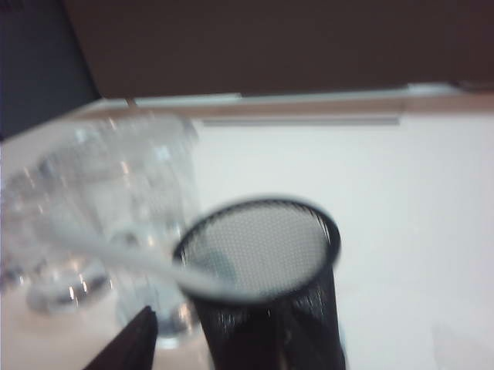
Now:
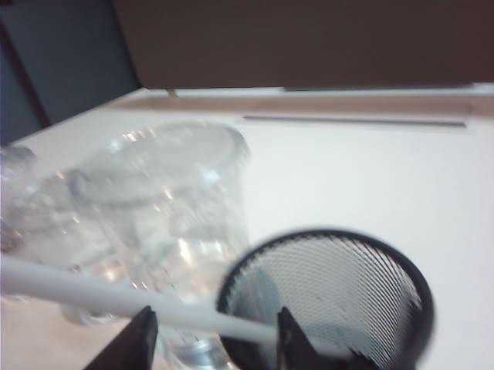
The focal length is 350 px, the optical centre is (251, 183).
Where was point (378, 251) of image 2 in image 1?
[305, 209]
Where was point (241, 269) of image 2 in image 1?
[194, 232]
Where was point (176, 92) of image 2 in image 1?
[136, 101]
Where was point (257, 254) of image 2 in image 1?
[208, 220]
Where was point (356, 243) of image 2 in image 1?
[289, 205]
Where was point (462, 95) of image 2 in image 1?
[398, 96]
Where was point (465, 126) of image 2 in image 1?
[398, 121]
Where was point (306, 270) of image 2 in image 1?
[251, 233]
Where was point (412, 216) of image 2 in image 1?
[351, 198]
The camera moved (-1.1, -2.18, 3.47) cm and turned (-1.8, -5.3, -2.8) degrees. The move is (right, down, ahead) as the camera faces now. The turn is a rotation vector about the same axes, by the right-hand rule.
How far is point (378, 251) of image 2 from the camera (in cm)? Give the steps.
Match in image 1: (305, 209)
Lens distortion: small
Without the rotation = (305, 209) rotated by (1.8, 5.3, 2.8) degrees = (337, 202)
Parallax in y = 202 - 251 = -49 px
Pixels from centre = 202 - 183 = 19 px
Depth = (focal length * move down - pixels from centre * move ahead) / parallax = (350 * (-2.18) - 19 * 3.47) / (-49) = (-763 - 65.93) / (-49) = -828.93 / (-49) = 16.9 cm
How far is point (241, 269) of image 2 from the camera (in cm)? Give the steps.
Match in image 1: (194, 232)
Lens distortion: small
Without the rotation = (194, 232) rotated by (1.8, 5.3, 2.8) degrees = (225, 218)
Parallax in y = 218 - 269 = -51 px
Pixels from centre = 218 - 183 = 35 px
Depth = (focal length * move down - pixels from centre * move ahead) / parallax = (350 * (-2.18) - 35 * 3.47) / (-51) = (-763 - 121.45) / (-51) = -884.45 / (-51) = 17.3 cm
